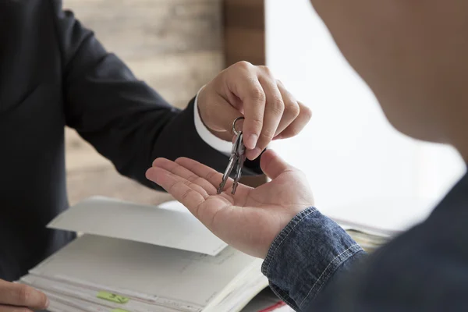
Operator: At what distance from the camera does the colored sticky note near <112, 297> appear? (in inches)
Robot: Roughly 36.6 inches
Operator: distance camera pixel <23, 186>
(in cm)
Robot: Roughly 119.7 centimetres
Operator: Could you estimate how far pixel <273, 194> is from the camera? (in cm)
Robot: Roughly 90.7 centimetres
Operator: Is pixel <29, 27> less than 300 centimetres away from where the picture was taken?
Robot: Yes
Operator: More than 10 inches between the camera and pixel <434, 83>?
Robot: Yes
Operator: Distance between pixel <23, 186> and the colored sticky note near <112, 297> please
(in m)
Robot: Roughly 0.326 metres
